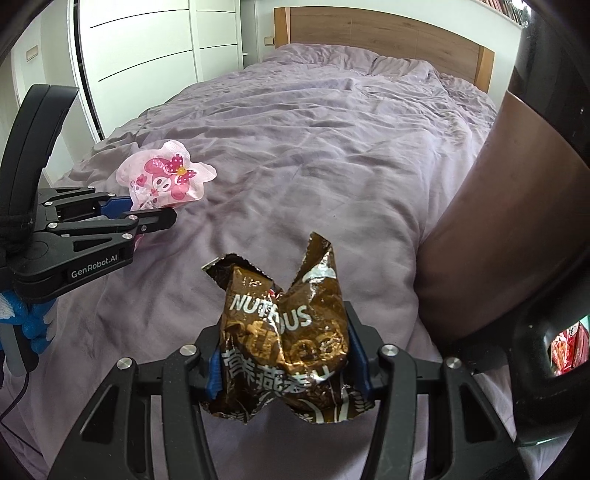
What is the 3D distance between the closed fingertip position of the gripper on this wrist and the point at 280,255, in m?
0.047

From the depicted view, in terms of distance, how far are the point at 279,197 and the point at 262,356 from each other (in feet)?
0.486

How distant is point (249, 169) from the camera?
0.226 m

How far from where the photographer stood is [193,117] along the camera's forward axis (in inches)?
14.05

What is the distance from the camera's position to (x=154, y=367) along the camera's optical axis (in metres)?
0.068

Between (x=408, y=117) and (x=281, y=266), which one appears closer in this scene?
(x=281, y=266)

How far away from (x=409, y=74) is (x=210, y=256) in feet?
3.562

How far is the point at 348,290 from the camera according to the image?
0.144m

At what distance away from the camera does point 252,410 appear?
7.5cm

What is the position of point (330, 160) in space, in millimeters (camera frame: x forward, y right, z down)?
(228, 45, -93)

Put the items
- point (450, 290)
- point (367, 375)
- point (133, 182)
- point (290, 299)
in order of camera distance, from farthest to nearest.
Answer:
point (133, 182), point (450, 290), point (290, 299), point (367, 375)

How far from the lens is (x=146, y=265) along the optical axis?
16.0 cm

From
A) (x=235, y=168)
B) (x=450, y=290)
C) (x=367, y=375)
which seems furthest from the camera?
(x=235, y=168)

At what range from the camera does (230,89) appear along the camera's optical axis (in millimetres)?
513

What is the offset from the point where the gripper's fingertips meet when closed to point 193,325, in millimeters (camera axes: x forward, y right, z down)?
(3, -63, 14)

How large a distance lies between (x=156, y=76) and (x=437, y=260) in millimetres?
1322

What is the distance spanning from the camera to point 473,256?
0.098 m

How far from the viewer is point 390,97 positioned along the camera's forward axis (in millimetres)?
422

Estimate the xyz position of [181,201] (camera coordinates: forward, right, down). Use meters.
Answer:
(0.164, -0.084, -0.036)

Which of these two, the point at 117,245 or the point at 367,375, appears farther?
the point at 117,245

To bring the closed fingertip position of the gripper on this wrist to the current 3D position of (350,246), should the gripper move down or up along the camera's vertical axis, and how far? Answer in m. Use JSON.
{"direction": "up", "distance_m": 0.037}

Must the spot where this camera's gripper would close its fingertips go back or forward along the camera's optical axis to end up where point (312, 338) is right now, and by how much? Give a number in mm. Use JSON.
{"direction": "back", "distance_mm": 49}

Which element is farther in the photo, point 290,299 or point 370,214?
point 370,214

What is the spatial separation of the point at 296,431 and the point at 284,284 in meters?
0.096

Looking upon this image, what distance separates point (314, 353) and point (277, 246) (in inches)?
4.02

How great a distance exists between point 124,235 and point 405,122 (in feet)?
1.473

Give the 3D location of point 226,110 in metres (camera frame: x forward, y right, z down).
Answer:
(0.358, -0.115, -0.256)
